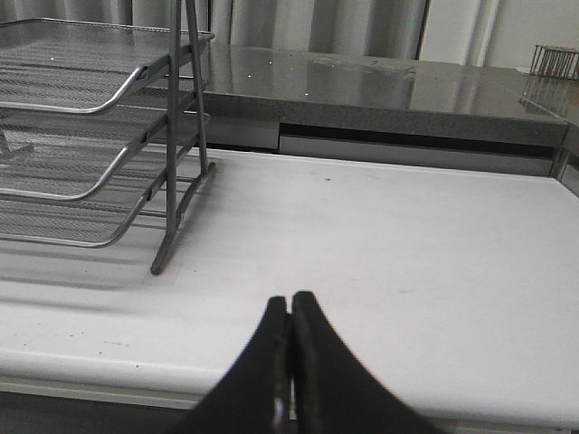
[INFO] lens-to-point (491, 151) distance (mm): 729
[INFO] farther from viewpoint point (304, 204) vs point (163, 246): point (304, 204)
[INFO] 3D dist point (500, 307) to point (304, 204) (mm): 261
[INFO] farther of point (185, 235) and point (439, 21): point (439, 21)
